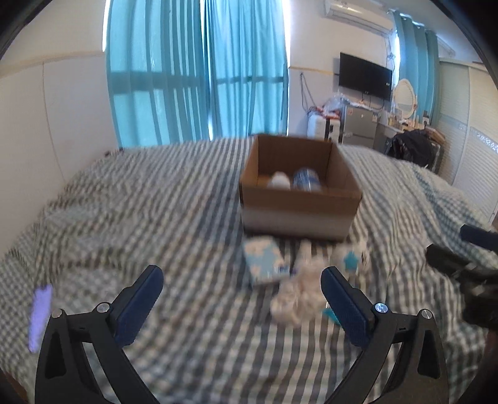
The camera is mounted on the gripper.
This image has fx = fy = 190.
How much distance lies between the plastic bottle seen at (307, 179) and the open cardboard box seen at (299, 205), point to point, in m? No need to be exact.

0.11 m

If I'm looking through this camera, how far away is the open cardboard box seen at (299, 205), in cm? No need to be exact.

27 cm

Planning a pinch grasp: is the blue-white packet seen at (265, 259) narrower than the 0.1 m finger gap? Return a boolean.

true

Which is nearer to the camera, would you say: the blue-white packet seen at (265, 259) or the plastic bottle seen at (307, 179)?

the blue-white packet

